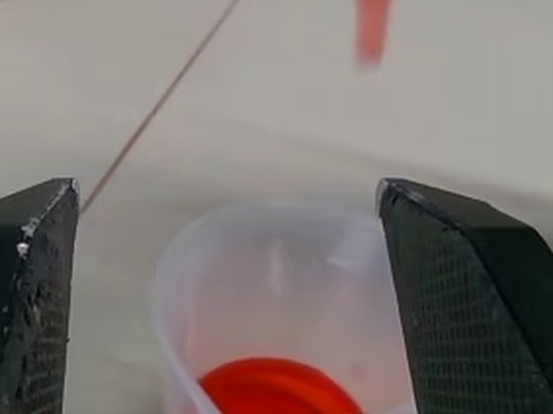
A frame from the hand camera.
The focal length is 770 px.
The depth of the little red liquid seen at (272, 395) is 0.247 meters.
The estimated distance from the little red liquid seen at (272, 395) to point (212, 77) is 0.204 meters.
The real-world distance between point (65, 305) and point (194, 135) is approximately 0.282 meters.
